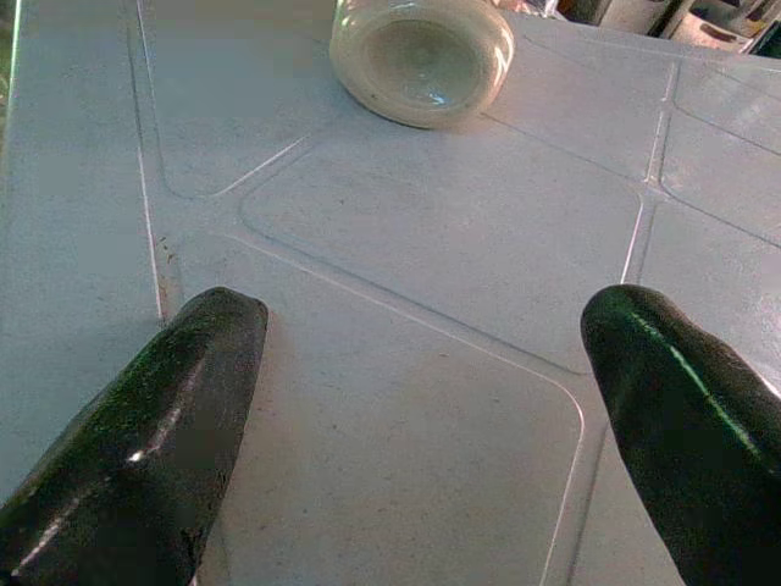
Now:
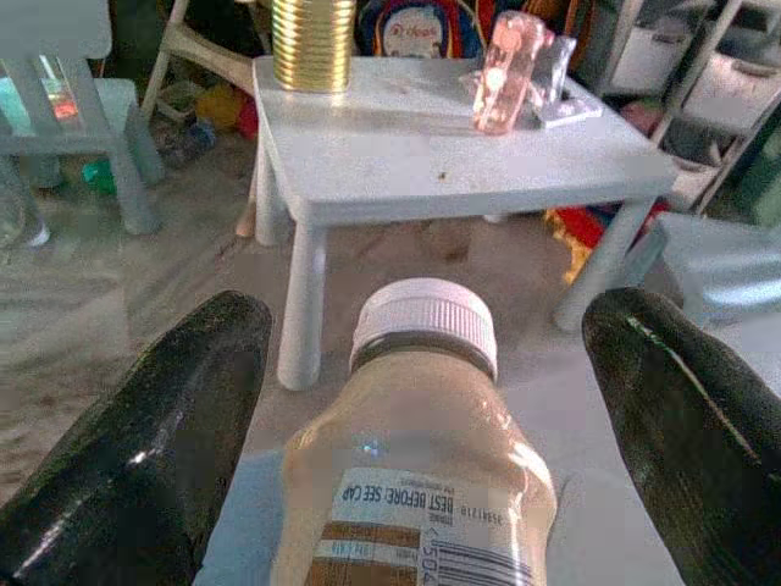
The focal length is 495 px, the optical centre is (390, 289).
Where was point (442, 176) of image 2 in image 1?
hidden
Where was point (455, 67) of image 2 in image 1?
out of view
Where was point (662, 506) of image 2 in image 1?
on the gripper
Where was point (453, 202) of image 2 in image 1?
hidden
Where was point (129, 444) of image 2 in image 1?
on the gripper
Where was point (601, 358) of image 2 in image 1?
on the gripper
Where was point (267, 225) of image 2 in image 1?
hidden
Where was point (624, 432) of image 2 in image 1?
on the gripper
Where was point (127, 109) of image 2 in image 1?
out of view
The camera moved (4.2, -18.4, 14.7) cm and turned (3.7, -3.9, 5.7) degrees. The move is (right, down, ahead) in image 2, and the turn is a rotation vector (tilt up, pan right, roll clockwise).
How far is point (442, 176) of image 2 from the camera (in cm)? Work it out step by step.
Same point in image 1: hidden, so can't triangulate
Depth ≈ 76.8 cm
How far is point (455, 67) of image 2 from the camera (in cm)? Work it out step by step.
Same point in image 1: out of view, so can't triangulate
Depth ≈ 107.1 cm
